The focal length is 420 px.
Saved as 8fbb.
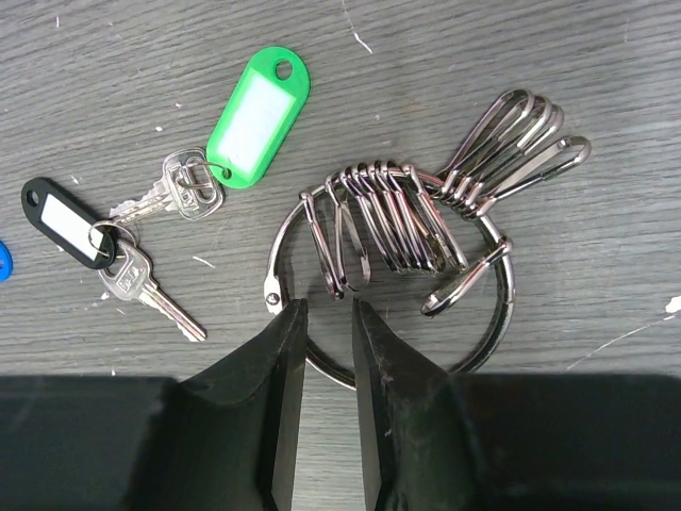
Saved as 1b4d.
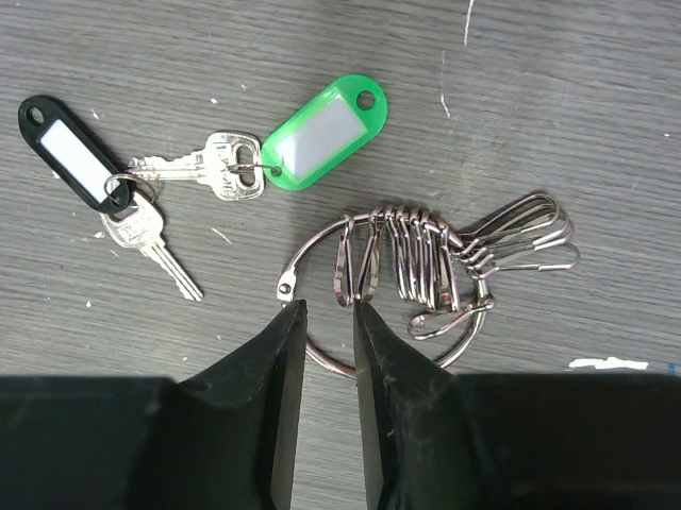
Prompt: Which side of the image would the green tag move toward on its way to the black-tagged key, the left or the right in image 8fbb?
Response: left

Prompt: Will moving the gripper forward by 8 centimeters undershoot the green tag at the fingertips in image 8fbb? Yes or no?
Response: no

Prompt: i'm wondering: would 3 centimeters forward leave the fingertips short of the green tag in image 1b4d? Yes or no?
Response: yes

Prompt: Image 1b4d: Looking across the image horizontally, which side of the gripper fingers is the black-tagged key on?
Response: left

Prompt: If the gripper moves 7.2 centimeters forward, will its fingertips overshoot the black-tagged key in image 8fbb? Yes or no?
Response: yes

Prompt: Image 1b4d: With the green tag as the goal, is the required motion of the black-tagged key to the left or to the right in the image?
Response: right

